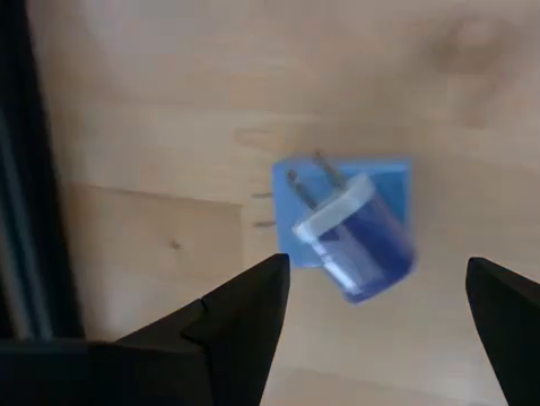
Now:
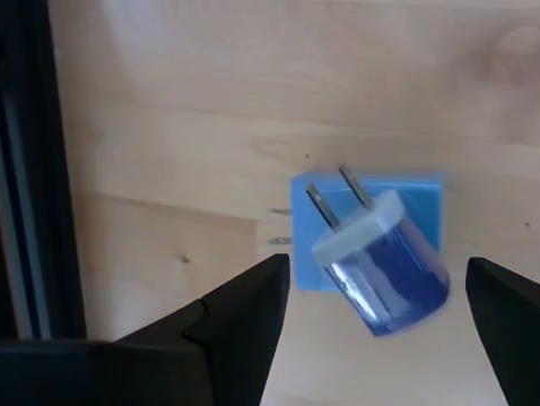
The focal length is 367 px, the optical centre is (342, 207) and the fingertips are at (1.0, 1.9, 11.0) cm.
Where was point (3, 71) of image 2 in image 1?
out of view
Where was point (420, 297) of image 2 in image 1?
[389, 267]
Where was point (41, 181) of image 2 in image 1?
[30, 174]
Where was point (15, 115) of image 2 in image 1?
[1, 112]
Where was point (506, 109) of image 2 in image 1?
[465, 96]
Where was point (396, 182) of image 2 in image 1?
[367, 166]
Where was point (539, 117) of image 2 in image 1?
[495, 103]
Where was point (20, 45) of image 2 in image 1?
[2, 44]
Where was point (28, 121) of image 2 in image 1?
[15, 118]
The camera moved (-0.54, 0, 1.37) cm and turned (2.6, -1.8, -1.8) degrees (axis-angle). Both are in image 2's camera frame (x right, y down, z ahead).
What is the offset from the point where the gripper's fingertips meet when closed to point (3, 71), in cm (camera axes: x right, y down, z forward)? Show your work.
In image 1: out of view, so can't triangulate
Depth ≈ 16.1 cm
Right of the camera = (x - centre x) · depth / focal length = (3 - 342) · 16.1 / 367 = -14.9 cm
Down from the camera = (y - centre y) · depth / focal length = (71 - 207) · 16.1 / 367 = -6.0 cm
Offset = (right, down, depth) - fingertips = (-14.9, -6.0, 16.1) - (1.0, 1.9, 11.0) = (-15.9, -7.9, 5.1) cm
Between the fingers? no
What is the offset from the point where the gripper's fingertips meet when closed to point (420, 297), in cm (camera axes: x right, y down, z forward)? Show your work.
In image 1: (389, 267)
Lens distortion: small
Without the rotation = (389, 267) rotated by (-2.6, 1.8, 1.8) degrees = (399, 286)
Shift in x = 399 - 420 = -21 px
Pixels from centre = 399 - 342 = 57 px
Depth = (focal length · move right - pixels from centre · move ahead) / shift = (367 · (-0.54) - 57 · 1.37) / (-21) = (-198.18 - 78.09) / (-21) = -276.27 / (-21) = 13.2 cm
Right of the camera = (x - centre x) · depth / focal length = (420 - 342) · 13.2 / 367 = 2.8 cm
Down from the camera = (y - centre y) · depth / focal length = (297 - 207) · 13.2 / 367 = 3.2 cm
Offset = (right, down, depth) - fingertips = (2.8, 3.2, 13.2) - (1.0, 1.9, 11.0) = (1.8, 1.3, 2.2) cm
Between the fingers? no
